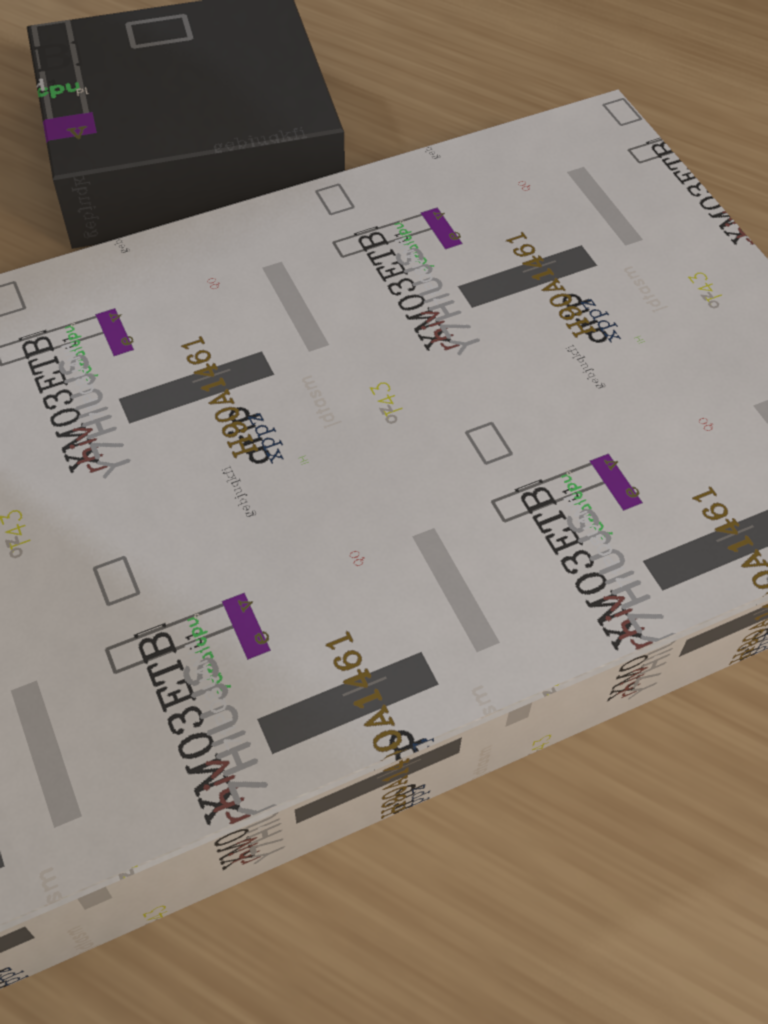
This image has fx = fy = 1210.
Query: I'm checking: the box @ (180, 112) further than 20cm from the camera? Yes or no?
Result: yes
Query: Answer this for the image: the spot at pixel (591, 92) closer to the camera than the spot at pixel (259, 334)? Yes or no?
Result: no
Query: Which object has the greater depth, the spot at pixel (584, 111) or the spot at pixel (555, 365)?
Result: spot at pixel (584, 111)
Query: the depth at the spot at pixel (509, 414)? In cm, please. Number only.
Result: 28.7
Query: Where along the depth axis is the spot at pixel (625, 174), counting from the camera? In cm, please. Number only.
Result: 33.4
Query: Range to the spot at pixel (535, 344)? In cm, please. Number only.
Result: 29.9
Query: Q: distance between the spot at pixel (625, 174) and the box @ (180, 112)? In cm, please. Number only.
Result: 13.0
